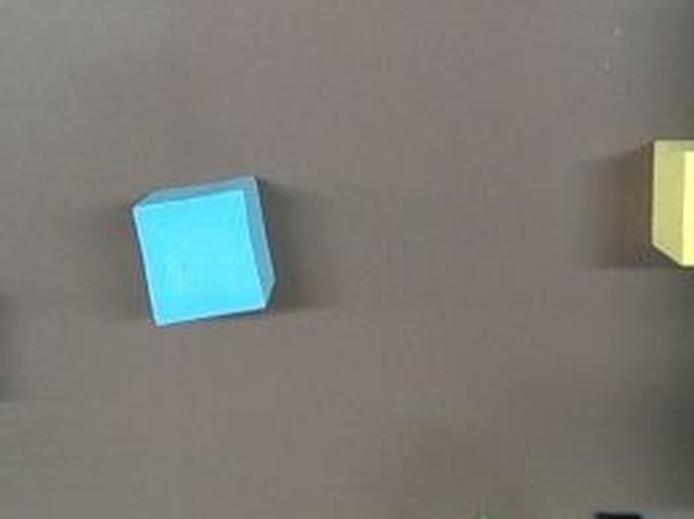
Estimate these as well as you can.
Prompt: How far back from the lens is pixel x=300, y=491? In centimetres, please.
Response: Around 61.7 cm.

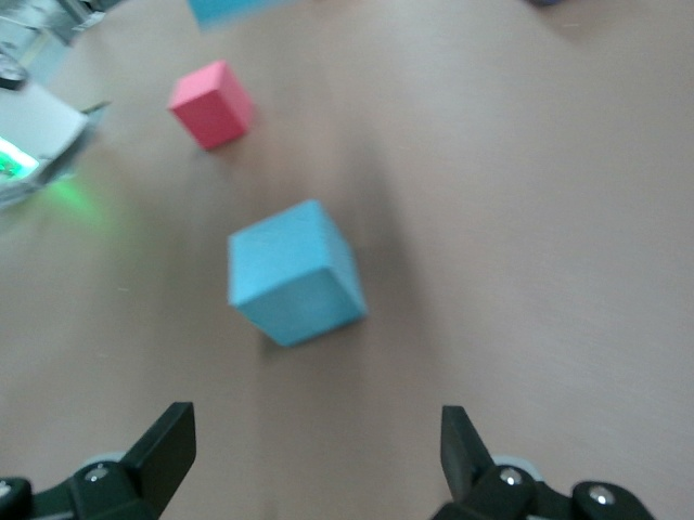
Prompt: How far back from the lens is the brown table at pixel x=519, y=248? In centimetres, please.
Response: Around 26.4 cm.

